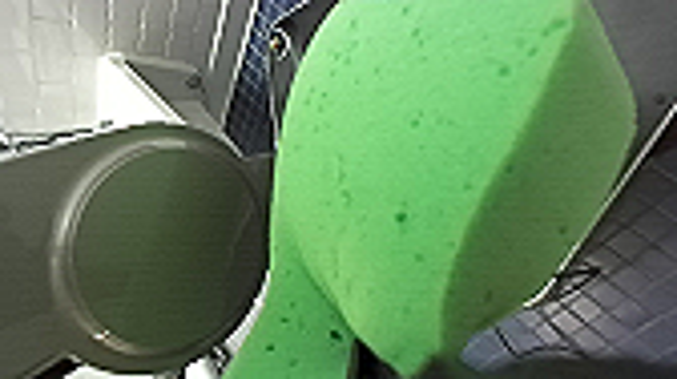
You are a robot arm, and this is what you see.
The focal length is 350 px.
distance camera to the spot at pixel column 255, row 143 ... 130.3 centimetres
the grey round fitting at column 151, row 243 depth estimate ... 16.5 centimetres
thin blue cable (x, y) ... not in the image
